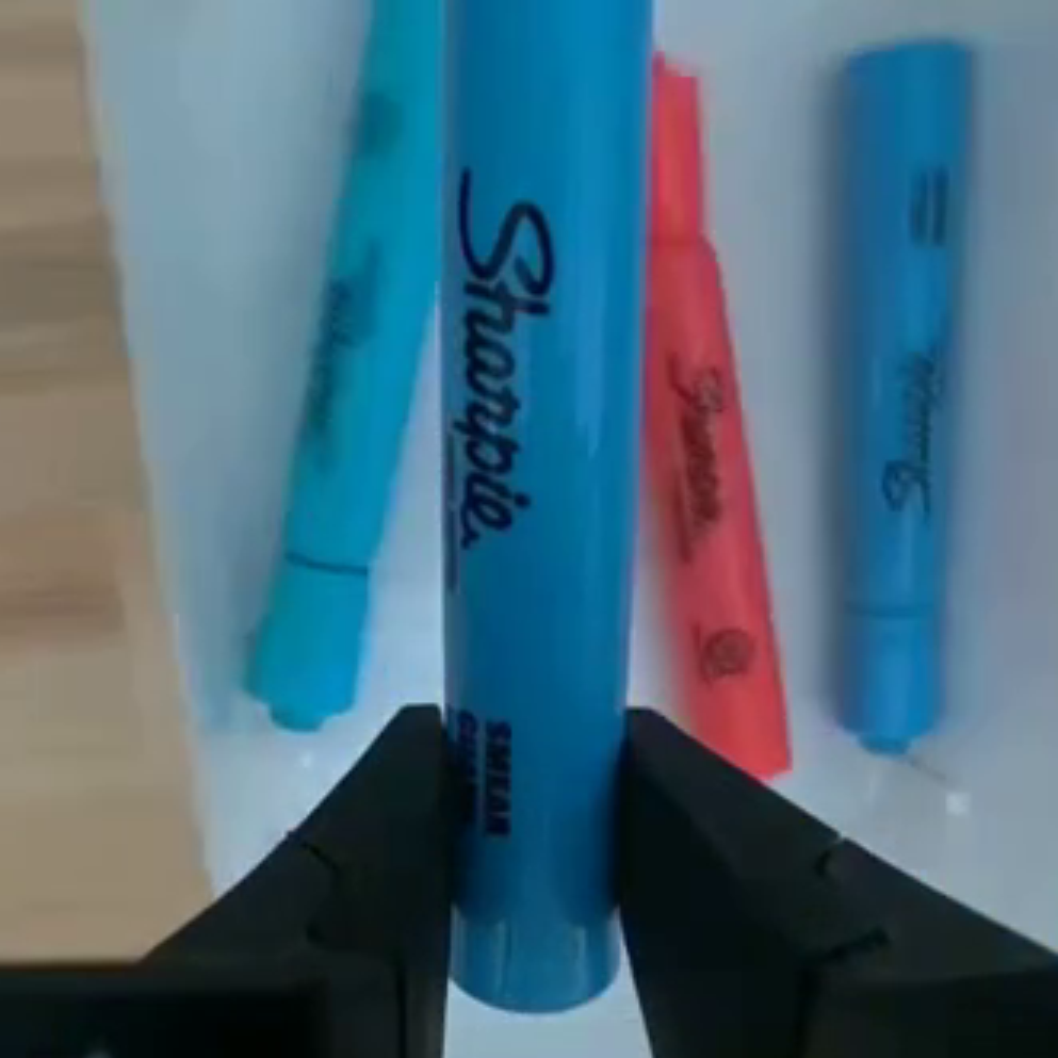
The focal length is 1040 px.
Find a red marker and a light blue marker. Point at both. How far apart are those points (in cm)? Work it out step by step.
Red marker: pixel (711, 481), depth ~ 16.9 cm
Light blue marker: pixel (340, 417), depth ~ 15.8 cm
Offset across the image ~ 6.0 cm
Depth offset = 16.9 - 15.8 = 1.1 cm
Straight-line distance = sqrt(offset across the image**2 + depth offset**2) = sqrt(6.0**2 + 1.1**2) = 6.1 cm
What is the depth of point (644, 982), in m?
0.088
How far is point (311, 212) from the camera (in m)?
0.165
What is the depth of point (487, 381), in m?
0.083
